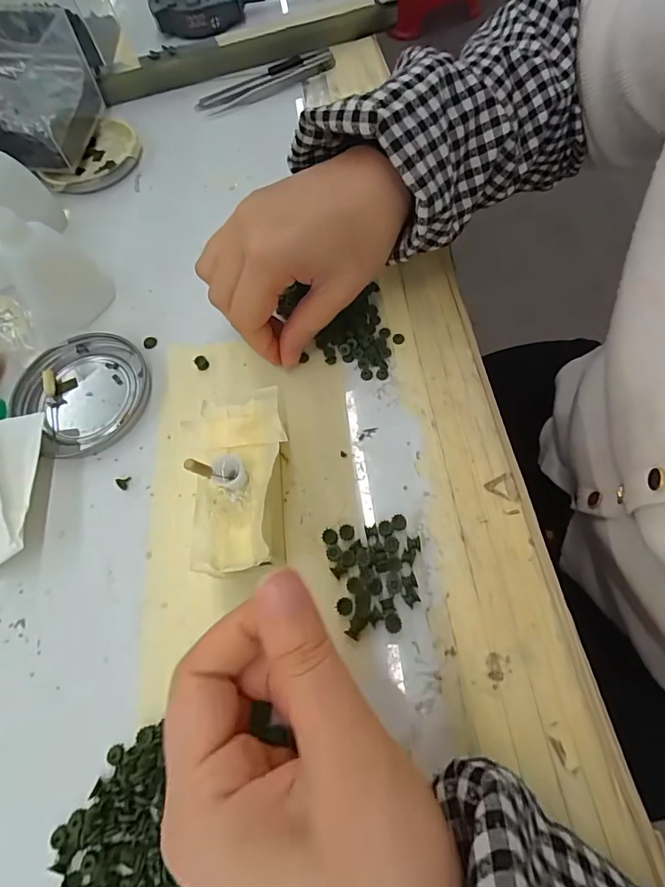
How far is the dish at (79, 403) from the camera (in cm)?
27.8
